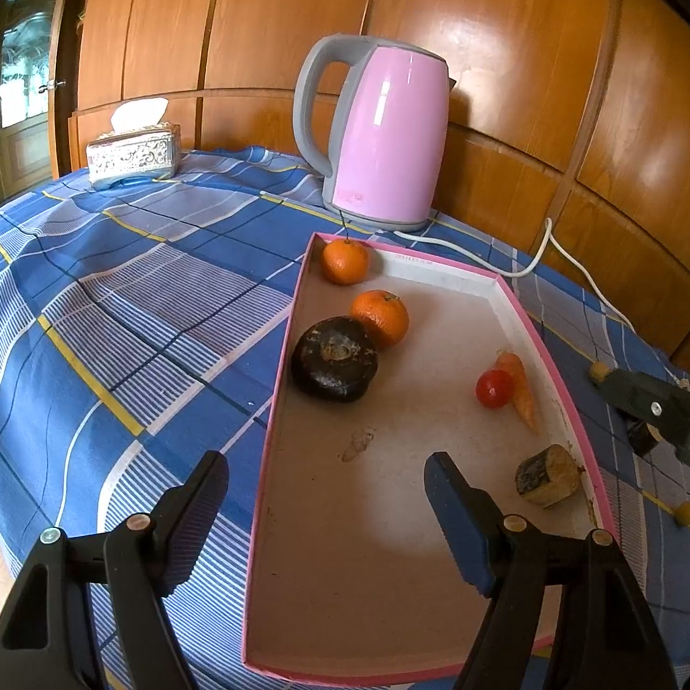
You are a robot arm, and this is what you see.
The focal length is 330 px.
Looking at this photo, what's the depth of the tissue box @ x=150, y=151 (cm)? 42.5 centimetres
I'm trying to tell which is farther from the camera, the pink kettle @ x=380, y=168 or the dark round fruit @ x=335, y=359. the pink kettle
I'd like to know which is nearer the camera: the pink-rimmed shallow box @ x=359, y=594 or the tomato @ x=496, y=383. the pink-rimmed shallow box
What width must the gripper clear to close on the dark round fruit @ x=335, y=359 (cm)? 4.5 centimetres
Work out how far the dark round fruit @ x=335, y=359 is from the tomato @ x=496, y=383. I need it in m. 0.104 metres
